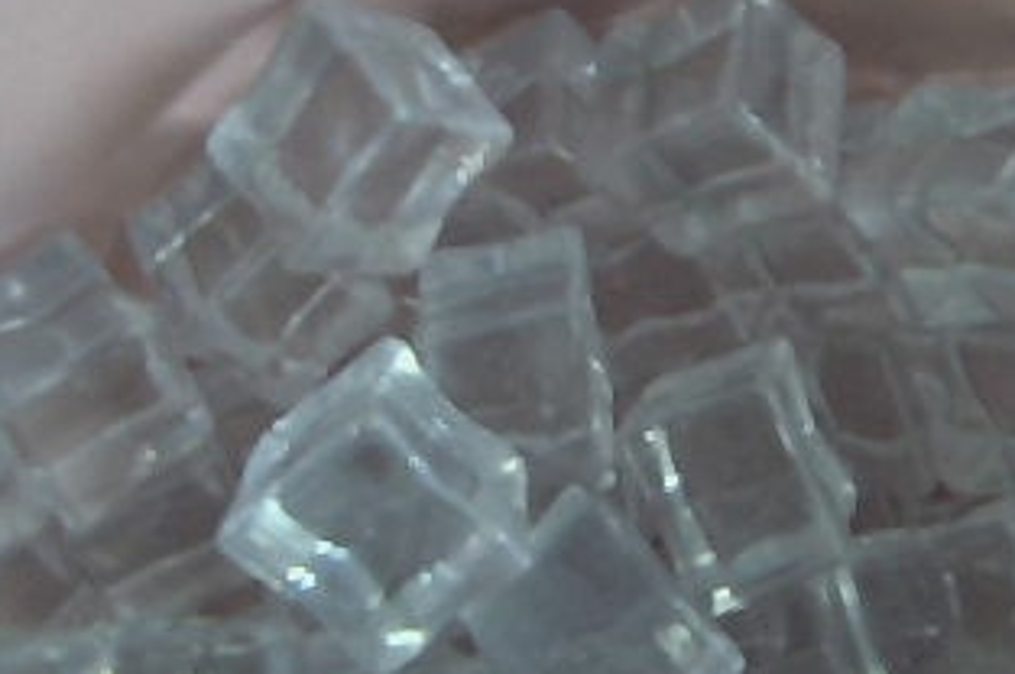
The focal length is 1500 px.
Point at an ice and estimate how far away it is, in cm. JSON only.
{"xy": [377, 500], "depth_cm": 16.7}
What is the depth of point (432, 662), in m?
0.168
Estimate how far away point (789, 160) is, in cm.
15.8
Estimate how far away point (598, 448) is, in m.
0.167
